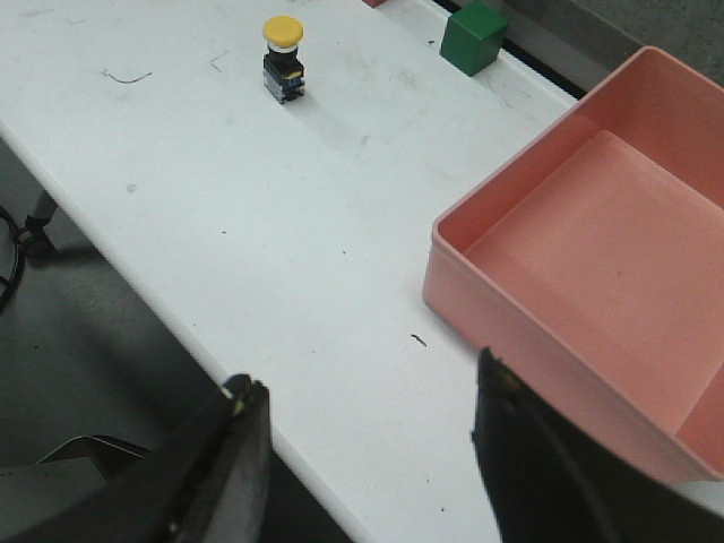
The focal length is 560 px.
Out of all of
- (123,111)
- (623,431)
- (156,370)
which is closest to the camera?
(623,431)

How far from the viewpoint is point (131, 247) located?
472 mm

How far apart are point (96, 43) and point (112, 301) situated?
83.3 centimetres

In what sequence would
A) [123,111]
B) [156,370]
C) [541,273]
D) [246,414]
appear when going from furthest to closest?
[156,370]
[123,111]
[541,273]
[246,414]

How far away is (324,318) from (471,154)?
23.6 cm

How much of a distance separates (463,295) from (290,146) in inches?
9.49

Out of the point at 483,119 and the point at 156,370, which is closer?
the point at 483,119

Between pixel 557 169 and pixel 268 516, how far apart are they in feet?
2.917

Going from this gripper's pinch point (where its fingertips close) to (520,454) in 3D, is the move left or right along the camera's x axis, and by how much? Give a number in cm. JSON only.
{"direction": "right", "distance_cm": 2.2}

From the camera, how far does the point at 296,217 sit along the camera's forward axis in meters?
0.506

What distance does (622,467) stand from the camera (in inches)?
2.97

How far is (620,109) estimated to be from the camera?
0.559 metres

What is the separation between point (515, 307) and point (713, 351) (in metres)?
0.226

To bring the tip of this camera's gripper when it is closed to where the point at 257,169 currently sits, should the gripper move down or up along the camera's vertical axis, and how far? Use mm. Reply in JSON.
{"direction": "up", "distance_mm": 116}

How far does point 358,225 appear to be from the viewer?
509mm

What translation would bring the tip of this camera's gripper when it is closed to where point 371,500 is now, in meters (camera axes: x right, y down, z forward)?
(0.006, 0.138, 0.275)

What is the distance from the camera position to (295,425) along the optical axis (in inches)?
16.24

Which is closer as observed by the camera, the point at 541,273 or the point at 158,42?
the point at 541,273

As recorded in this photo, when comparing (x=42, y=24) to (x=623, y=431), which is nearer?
(x=623, y=431)

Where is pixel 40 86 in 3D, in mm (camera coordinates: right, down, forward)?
(-312, -168, 550)

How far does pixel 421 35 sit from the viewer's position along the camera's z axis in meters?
0.649

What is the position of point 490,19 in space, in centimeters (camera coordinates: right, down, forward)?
(14.0, -25.3, 59.5)

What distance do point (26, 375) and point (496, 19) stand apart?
115.8 centimetres

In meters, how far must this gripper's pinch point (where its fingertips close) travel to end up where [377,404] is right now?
0.321

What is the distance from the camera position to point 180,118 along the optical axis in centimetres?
54.9

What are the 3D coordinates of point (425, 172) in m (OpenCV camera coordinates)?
(0.066, -0.084, 0.548)

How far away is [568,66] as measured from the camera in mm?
604
